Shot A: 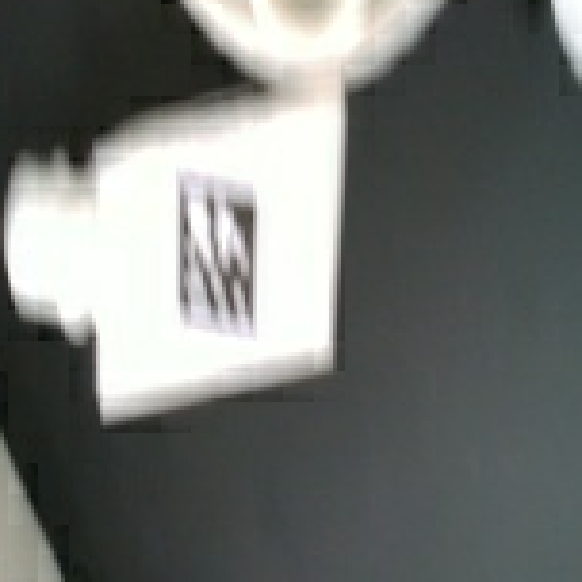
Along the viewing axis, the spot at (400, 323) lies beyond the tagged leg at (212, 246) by 0.034 m.
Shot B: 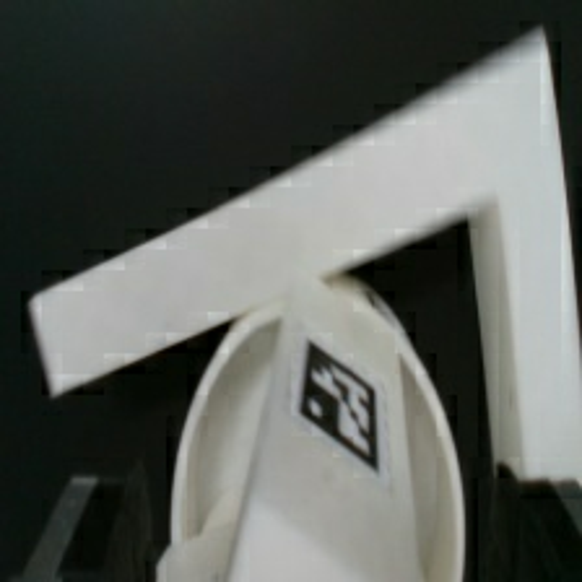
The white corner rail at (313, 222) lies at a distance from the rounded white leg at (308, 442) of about 0.054 m.
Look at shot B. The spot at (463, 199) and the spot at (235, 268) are 0.074 m apart.
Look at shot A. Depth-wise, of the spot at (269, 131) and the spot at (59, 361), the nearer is the spot at (269, 131).
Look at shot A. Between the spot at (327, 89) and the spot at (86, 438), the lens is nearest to the spot at (327, 89).
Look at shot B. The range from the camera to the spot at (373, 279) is 0.162 m.
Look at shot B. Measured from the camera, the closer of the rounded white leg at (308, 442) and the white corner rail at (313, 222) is the rounded white leg.
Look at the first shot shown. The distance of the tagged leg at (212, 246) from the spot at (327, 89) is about 0.037 m.
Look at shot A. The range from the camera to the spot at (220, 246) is 0.156 m.
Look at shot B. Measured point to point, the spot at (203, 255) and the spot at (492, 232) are 0.096 m apart.
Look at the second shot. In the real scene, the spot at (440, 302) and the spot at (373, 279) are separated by 0.027 m, point to point.
